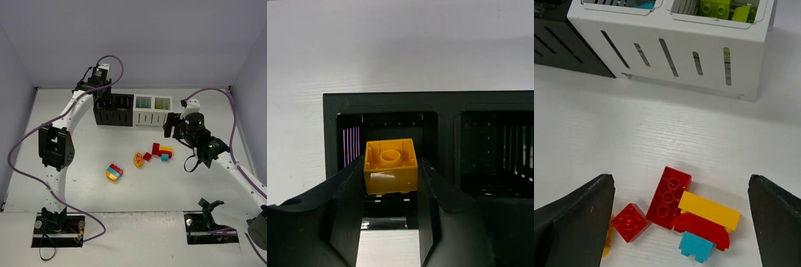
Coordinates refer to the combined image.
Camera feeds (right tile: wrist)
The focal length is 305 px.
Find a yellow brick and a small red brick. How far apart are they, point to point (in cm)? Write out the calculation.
Yellow brick: pixel (709, 212), depth ≈ 31.3 cm
Small red brick: pixel (629, 223), depth ≈ 33.6 cm
Gap in the image plane ≈ 8.8 cm
Depth gap = 33.6 − 31.3 = 2.3 cm
Distance = √(gap in the image plane² + depth gap²) = √(8.8² + 2.3²) = 9.1 cm
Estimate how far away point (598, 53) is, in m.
0.348
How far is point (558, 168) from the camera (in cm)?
39.1
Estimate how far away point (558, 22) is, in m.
0.294
